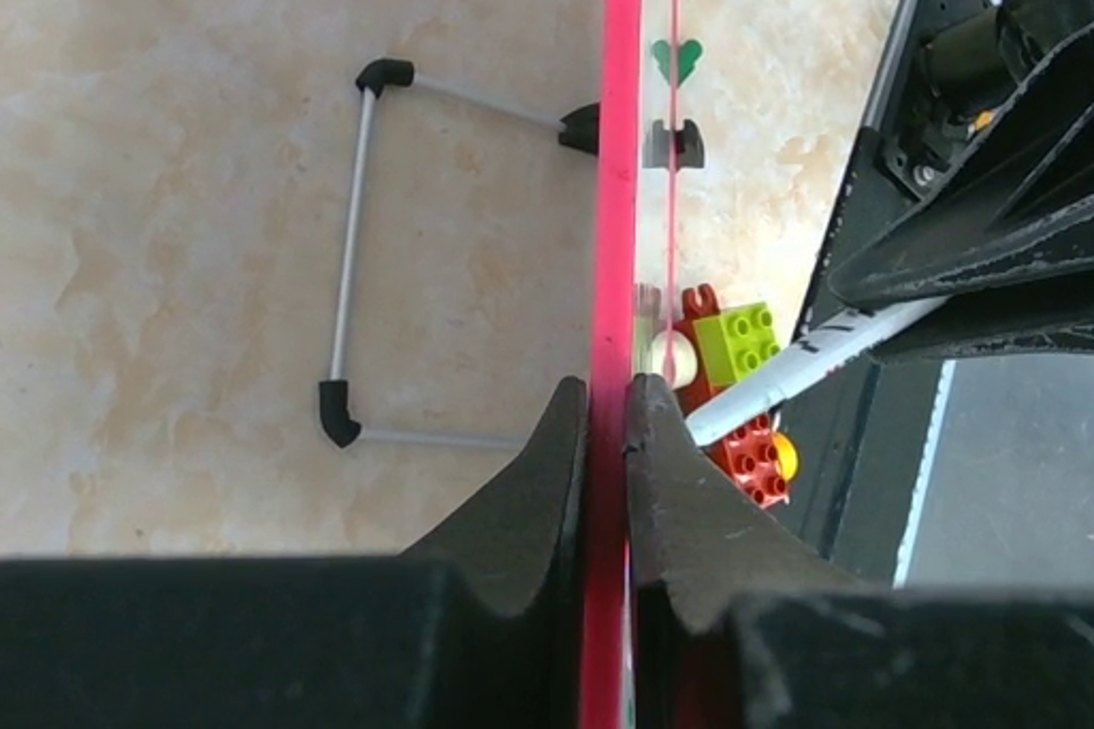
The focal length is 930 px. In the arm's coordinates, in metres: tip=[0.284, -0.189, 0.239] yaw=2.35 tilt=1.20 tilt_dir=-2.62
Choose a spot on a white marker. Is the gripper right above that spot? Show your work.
White marker: at (858, 331)
Where the gripper would land: (263, 460)
Error right in the picture ~ 0.072 m
Error up in the picture ~ 0.022 m
Picture right, in the arm's axes = (cos(yaw), sin(yaw)) = (cos(2.35), sin(2.35)) = (-0.703, 0.711)
Picture up, in the arm's axes = (-sin(yaw), cos(yaw)) = (-0.711, -0.703)
Move = error right * picture right + error up * picture up = 0.072 * (-0.703, 0.711) + 0.022 * (-0.711, -0.703) = (-0.066, 0.036) m
Goal = tip + move = (0.284, -0.189) + (-0.066, 0.036) = (0.218, -0.153) m
Distance to move = sqrt((-0.066)**2 + 0.036**2) = 0.075 m
Lined up (within 0.02 m)? 0.075 >= 0.02, so no
